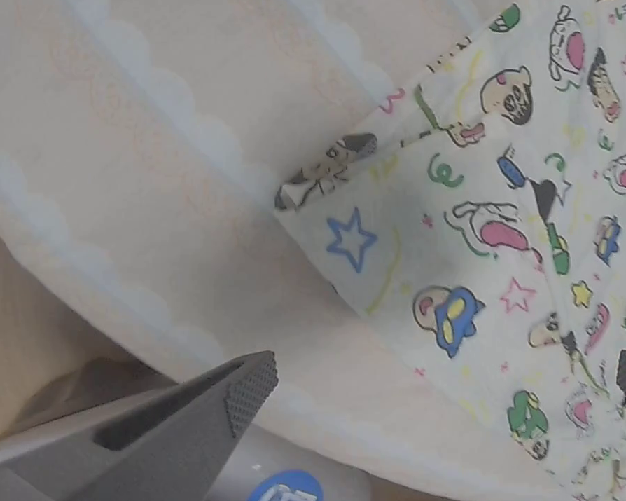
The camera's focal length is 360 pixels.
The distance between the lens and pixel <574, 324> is 236 mm.
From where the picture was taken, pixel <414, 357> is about 199 mm away.
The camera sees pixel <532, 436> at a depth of 249 mm.
